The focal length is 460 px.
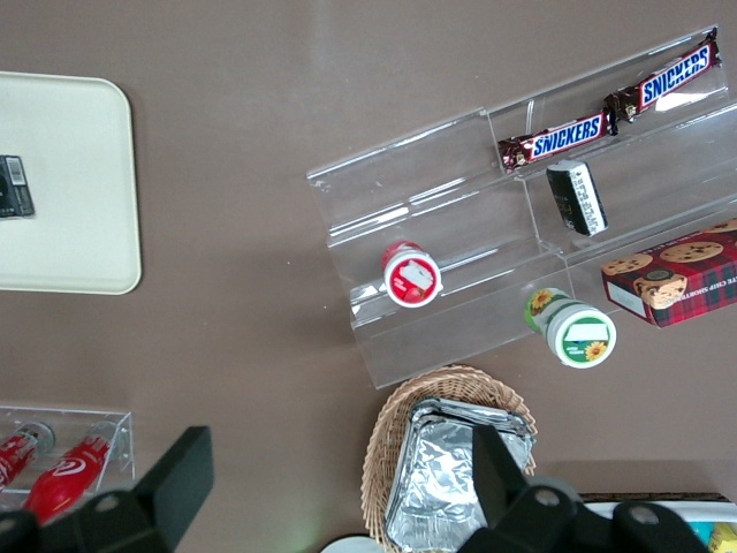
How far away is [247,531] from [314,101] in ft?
2.021

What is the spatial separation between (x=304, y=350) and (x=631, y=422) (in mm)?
477

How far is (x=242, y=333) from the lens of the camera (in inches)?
24.12

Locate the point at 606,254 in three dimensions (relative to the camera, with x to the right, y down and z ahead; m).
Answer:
(0.245, -0.020, 0.488)

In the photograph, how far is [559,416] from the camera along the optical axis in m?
0.654

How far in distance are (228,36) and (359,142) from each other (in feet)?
0.615

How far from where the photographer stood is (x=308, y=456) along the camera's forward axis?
2.160 feet

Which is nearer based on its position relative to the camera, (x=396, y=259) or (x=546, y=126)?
(x=396, y=259)

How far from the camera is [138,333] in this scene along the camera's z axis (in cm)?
60.9

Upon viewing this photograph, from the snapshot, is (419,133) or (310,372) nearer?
(419,133)

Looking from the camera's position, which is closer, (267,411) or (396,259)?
(396,259)

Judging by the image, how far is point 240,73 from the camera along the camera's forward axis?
20.99 inches

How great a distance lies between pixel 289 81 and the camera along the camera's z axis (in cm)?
53.7

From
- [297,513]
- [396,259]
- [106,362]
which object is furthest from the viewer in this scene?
[297,513]

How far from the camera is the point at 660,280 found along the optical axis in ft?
1.278

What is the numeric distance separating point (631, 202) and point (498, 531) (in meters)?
0.587

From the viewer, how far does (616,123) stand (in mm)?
523

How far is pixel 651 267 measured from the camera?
0.412 m

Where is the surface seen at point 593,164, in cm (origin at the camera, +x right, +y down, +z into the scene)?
(27.0, -13.5, 56.8)

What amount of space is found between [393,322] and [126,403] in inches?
15.93

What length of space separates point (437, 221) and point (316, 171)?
0.163 meters

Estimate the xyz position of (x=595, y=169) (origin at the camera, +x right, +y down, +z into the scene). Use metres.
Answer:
(0.273, -0.128, 0.569)

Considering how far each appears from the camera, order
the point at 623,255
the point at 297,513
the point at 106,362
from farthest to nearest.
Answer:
the point at 297,513, the point at 106,362, the point at 623,255
